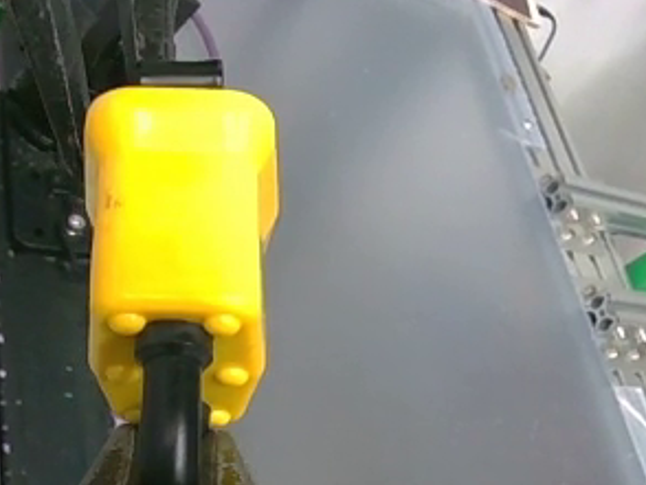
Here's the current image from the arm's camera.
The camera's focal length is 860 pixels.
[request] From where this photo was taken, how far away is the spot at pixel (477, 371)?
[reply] 64 centimeters from the camera.
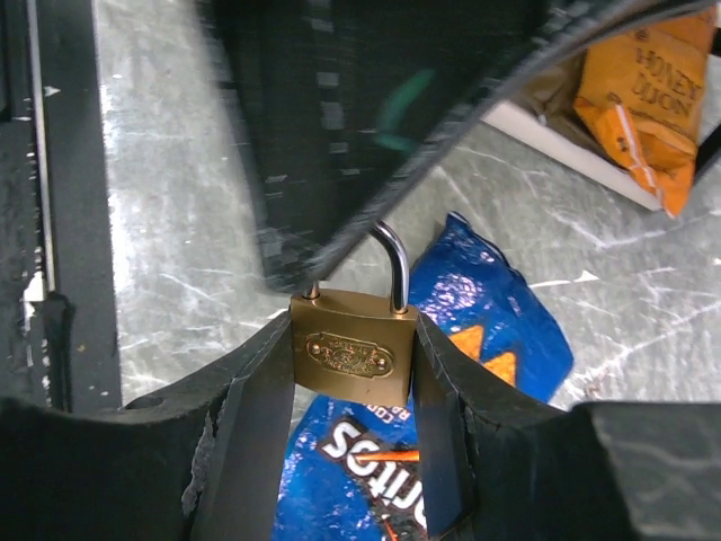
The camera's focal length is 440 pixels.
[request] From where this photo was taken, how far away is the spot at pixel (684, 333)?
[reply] 48 centimeters from the camera.
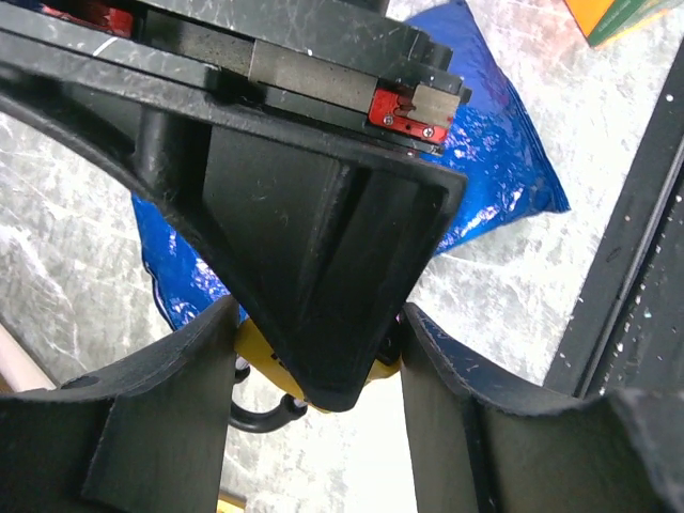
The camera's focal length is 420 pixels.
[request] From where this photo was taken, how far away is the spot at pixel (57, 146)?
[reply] 35 centimeters from the camera.
